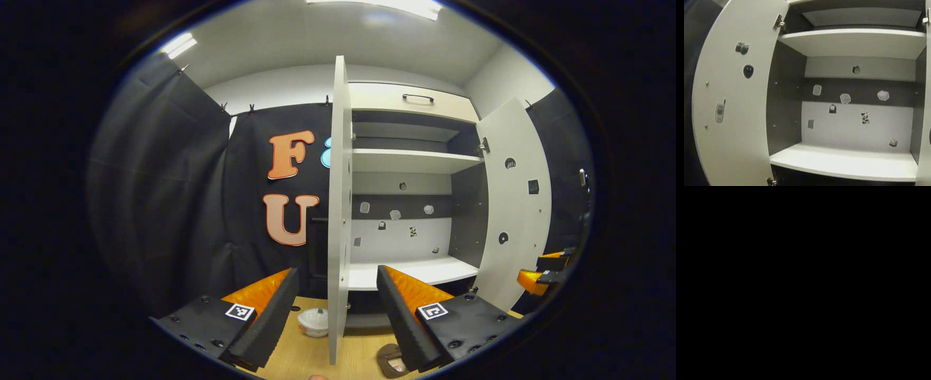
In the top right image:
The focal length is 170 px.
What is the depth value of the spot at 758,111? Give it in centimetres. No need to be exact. 49 centimetres
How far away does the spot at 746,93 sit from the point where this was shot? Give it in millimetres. 438 millimetres
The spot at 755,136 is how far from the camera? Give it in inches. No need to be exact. 18 inches
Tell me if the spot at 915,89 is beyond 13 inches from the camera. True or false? true
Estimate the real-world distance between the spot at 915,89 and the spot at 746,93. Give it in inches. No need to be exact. 24 inches
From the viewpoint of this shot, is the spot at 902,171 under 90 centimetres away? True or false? true
